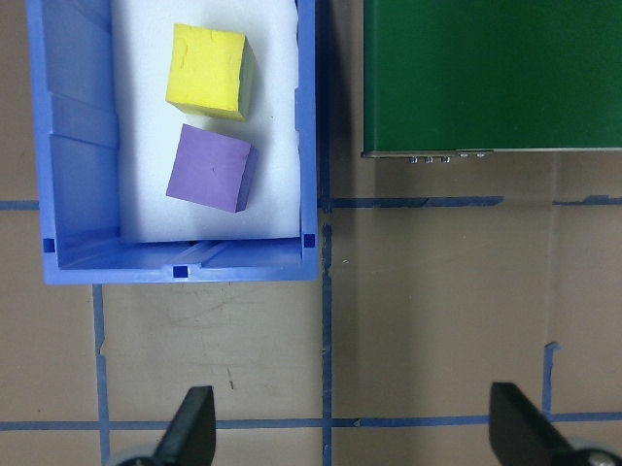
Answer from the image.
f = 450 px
Operator: Looking at this photo, what's the depth of the point at (511, 392)? In inches, please. Leave out the unit.
Robot: 5.1
Operator: Say the depth of the yellow block seen at (208, 72). In inches, please. Leave out the unit.
Robot: 14.3
Operator: Estimate the distance from the camera to the point at (554, 382). In inches, please. Leave out the unit.
Robot: 19.1
Operator: depth from camera for the purple block seen at (212, 170)
In inches, please. Leave out the unit.
Robot: 14.6
Operator: Figure out whether the point at (345, 198) or the point at (68, 54) is nearer the camera.
Robot: point at (68, 54)
